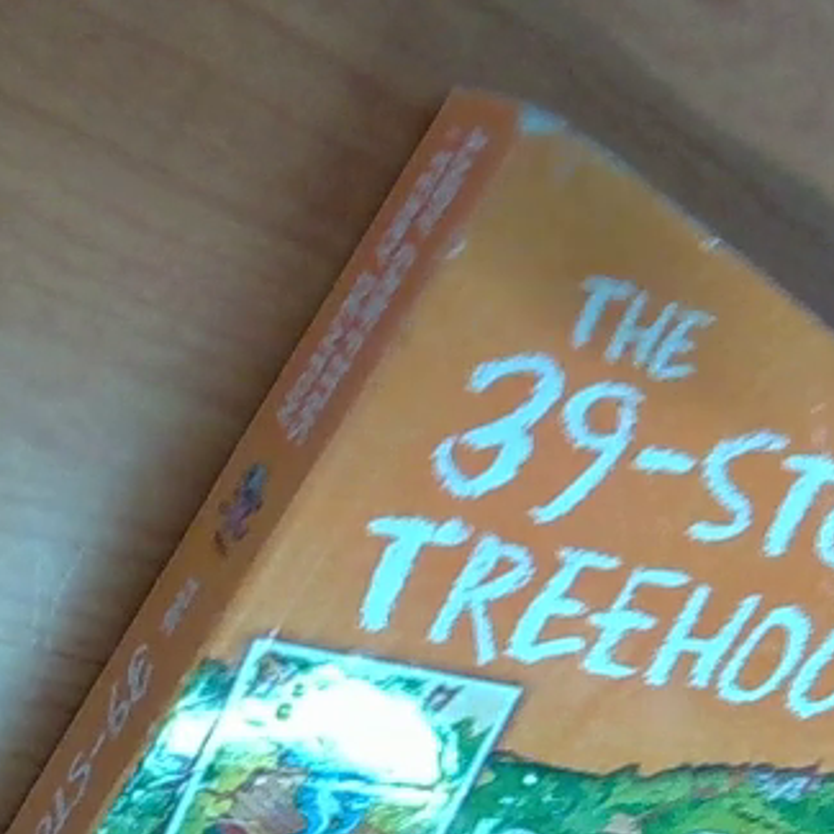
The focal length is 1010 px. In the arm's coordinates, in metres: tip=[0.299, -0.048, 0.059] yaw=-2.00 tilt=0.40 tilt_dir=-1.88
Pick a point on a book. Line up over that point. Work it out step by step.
Book: at (506, 658)
Where the gripper would land: (308, 637)
Gap right in the picture ~ 0.026 m
Gap up in the picture ~ -0.010 m
Picture right, in the arm's axes = (cos(yaw), sin(yaw)) = (cos(-2.00), sin(-2.00)) = (-0.416, -0.909)
Picture up, in the arm's axes = (-sin(yaw), cos(yaw)) = (0.909, -0.416)
Move = gap right * picture right + gap up * picture up = 0.026 * (-0.416, -0.909) + (-0.010) * (0.909, -0.416) = (-0.020, -0.019) m
Target = tip + move = (0.299, -0.048) + (-0.020, -0.019) = (0.279, -0.067) m
Distance to move = sqrt((-0.020)**2 + (-0.019)**2) = 0.028 m
Lined up already (within 0.02 m)? 0.028 >= 0.02, so no
